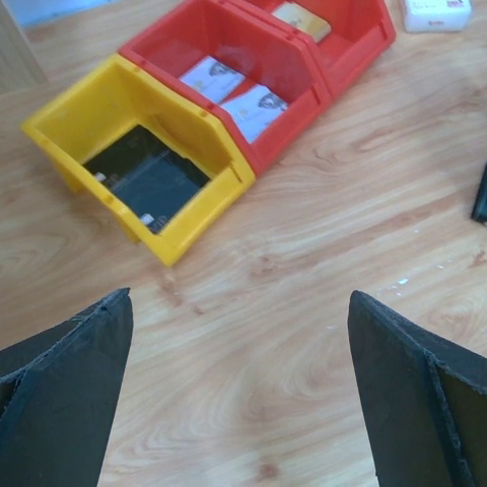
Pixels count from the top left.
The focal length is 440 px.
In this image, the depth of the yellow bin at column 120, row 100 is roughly 45.0 cm.
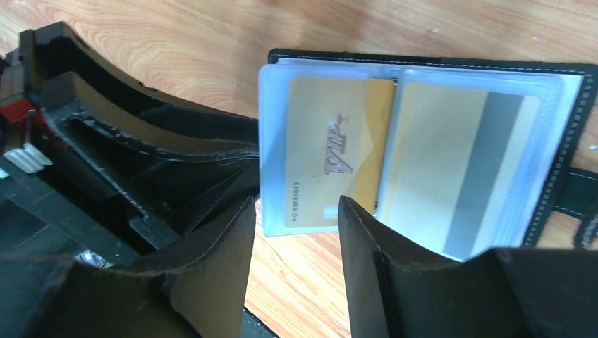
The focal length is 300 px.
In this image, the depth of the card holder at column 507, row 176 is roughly 13.3 cm.
